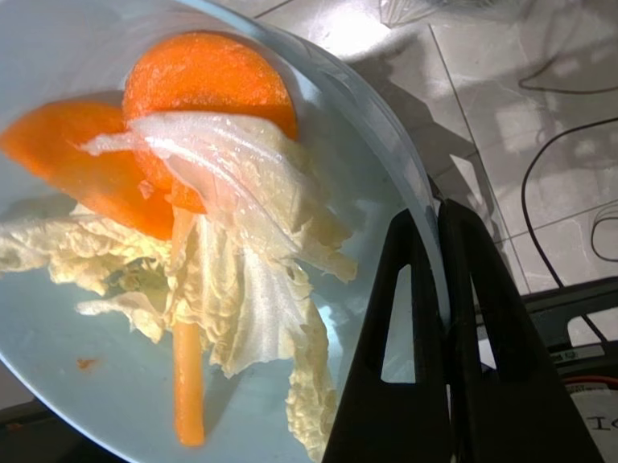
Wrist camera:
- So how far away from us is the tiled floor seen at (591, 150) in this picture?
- Roughly 37.2 inches
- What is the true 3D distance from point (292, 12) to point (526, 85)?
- Roughly 18.1 inches
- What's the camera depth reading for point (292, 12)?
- Roughly 38.7 inches
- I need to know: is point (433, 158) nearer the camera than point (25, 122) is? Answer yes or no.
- No
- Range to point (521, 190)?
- Roughly 39.7 inches
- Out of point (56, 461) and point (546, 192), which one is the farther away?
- Point (546, 192)
